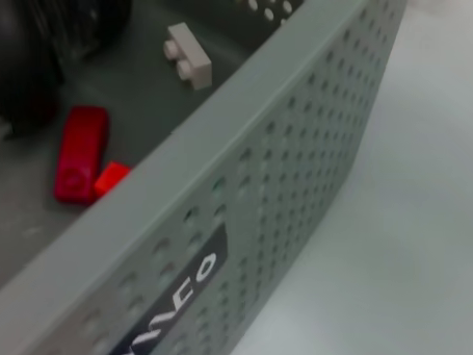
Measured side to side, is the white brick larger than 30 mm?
No
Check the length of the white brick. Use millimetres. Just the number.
35
